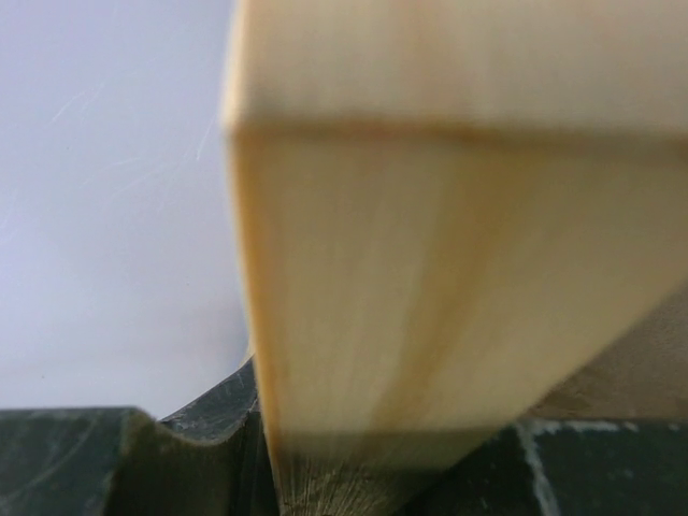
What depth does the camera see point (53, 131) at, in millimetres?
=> Its depth is about 472 mm.
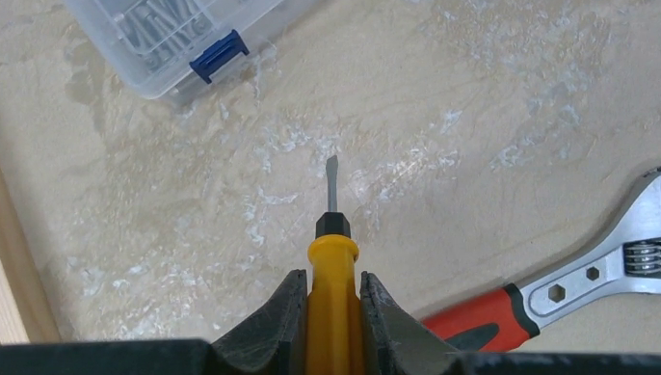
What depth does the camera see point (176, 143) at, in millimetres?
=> Its depth is about 234 mm.
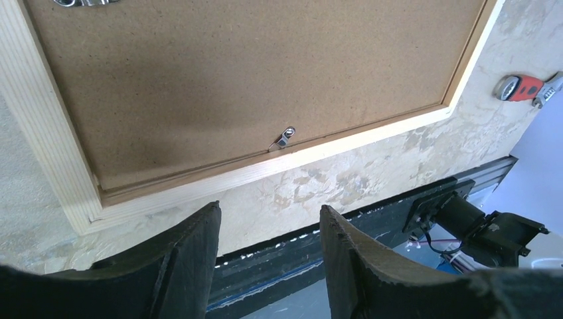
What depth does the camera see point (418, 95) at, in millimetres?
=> Its depth is about 259 mm.
